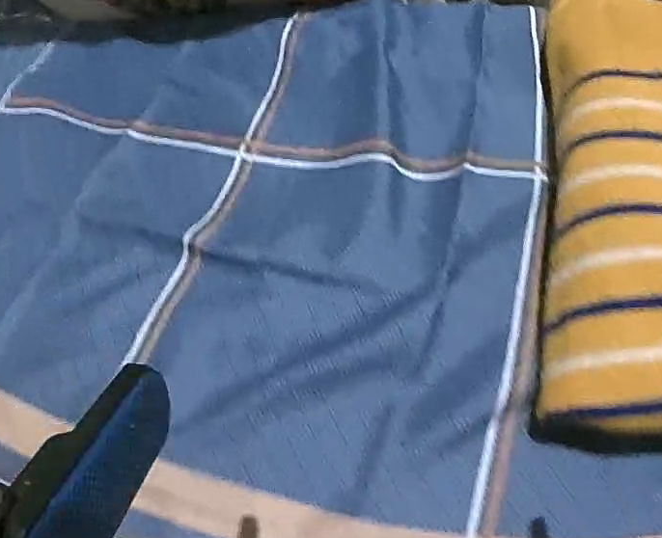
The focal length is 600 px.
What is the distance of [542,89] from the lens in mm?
334

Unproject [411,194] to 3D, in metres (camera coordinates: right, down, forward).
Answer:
(0.042, -0.039, 0.303)

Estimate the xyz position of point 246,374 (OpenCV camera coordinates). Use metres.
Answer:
(-0.039, 0.048, 0.266)

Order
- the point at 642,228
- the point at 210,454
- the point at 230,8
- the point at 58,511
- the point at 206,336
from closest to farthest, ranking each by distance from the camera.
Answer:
the point at 58,511 < the point at 642,228 < the point at 210,454 < the point at 206,336 < the point at 230,8

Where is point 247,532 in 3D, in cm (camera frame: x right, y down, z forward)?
(-3.7, 10.9, 22.6)

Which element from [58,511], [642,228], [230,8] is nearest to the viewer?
[58,511]

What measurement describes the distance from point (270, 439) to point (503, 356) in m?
0.106

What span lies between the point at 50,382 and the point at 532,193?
0.266 metres

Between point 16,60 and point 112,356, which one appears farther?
point 16,60

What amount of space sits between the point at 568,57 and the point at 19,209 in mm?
345

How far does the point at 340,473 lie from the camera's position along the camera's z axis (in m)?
0.233

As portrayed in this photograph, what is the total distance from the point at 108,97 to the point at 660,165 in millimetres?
357

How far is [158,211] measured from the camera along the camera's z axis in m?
0.327

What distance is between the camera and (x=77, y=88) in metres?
0.403

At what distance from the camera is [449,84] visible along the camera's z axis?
34.4 cm

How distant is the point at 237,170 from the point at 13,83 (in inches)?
9.60

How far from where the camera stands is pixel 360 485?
22.9 centimetres

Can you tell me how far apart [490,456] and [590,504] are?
4.5 centimetres

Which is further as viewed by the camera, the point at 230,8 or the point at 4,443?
the point at 230,8

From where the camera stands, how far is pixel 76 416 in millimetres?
262

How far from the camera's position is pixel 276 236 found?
30.6 cm

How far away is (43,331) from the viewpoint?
0.292 m

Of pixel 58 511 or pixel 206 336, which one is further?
pixel 206 336
